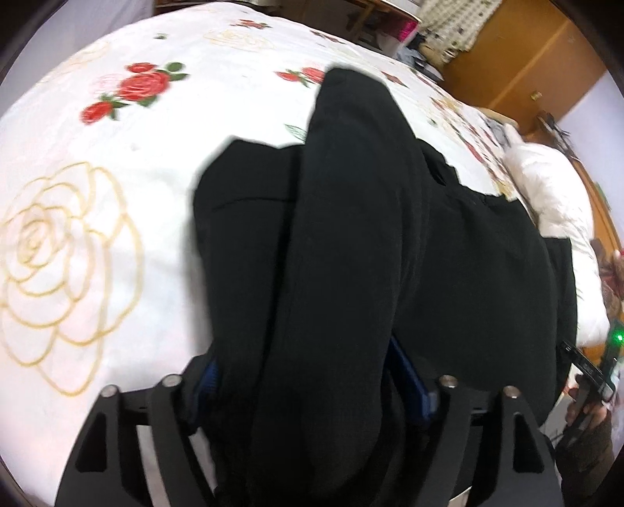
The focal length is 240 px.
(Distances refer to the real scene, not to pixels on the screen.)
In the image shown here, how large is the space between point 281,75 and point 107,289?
1.227ft

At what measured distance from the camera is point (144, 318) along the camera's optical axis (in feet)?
0.42

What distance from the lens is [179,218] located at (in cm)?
16.0

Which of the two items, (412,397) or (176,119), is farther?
(176,119)

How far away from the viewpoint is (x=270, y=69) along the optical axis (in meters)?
0.28

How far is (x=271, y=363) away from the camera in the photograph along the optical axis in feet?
0.26

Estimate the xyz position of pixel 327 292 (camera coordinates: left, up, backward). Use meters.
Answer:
(-0.007, -0.009, -0.084)

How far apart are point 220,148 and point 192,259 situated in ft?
0.37

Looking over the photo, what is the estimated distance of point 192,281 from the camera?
0.15 m

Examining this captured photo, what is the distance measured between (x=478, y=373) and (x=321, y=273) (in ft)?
0.53

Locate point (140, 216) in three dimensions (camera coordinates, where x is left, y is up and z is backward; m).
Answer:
(0.129, 0.039, -0.147)

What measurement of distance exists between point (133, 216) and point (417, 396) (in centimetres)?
20.6

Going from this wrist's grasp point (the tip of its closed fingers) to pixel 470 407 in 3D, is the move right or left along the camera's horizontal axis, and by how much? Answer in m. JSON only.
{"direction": "right", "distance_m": 0.052}

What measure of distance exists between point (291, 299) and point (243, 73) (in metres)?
0.35

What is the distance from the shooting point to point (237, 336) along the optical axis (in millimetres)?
88

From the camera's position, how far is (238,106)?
222 millimetres

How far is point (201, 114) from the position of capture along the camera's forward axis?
0.20 m

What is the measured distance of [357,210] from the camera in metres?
0.09

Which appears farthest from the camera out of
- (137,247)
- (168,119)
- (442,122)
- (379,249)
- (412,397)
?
(442,122)

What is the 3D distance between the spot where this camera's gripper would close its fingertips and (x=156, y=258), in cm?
11.5

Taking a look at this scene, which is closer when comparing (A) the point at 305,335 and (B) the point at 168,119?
(A) the point at 305,335

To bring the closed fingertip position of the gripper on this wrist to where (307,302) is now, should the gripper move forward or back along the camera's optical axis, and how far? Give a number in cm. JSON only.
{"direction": "back", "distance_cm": 4.7}

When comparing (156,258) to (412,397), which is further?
(156,258)

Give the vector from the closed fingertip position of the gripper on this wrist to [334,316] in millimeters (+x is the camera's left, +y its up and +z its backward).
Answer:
(-9, 18, 50)

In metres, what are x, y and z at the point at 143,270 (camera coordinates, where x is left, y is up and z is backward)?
(0.114, -0.002, -0.138)

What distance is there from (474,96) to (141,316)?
186.7 cm

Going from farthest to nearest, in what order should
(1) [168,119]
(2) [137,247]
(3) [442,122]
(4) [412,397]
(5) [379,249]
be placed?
(3) [442,122] > (1) [168,119] > (2) [137,247] > (5) [379,249] > (4) [412,397]
